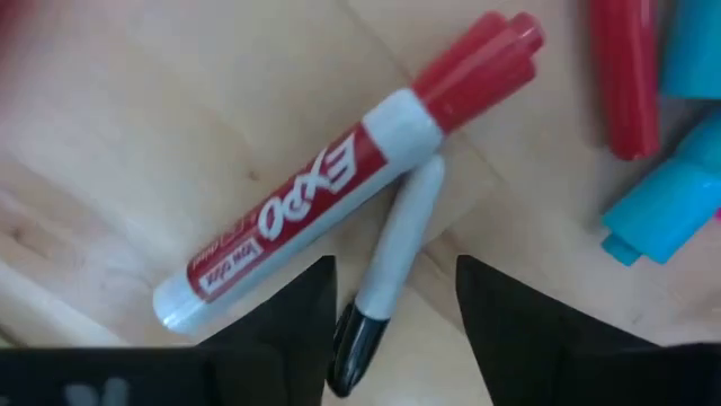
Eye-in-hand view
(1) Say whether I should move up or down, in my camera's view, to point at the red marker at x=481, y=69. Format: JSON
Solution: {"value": "up"}
